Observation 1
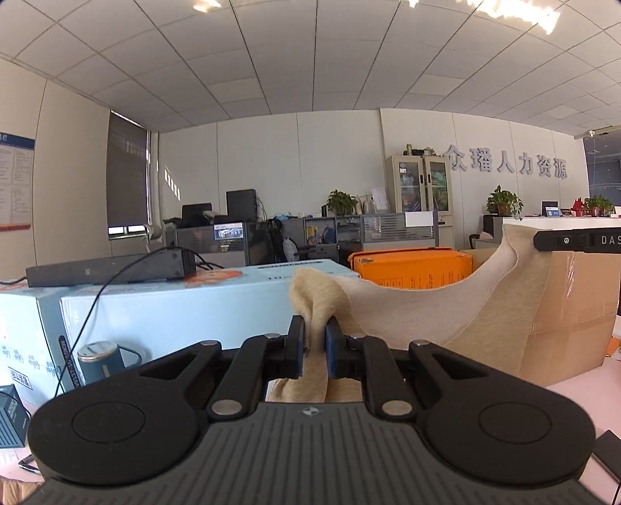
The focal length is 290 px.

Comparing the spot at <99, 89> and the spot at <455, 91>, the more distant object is the spot at <455, 91>.
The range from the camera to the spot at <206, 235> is 7.8ft.
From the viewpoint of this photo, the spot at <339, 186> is 12.9ft away.
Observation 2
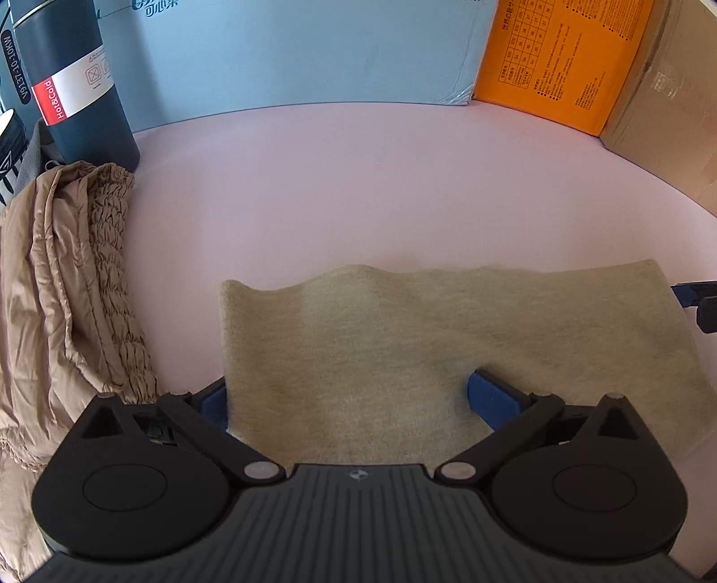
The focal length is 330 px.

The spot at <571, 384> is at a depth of 0.5ft.
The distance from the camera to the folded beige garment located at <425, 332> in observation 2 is 0.5ft.
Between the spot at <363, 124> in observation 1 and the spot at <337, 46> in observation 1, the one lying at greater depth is the spot at <363, 124> in observation 1.
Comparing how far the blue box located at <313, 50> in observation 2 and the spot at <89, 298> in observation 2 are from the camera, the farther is the blue box located at <313, 50> in observation 2.
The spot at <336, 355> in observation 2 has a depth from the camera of 0.5ft.
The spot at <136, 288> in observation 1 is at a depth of 1.2ft.
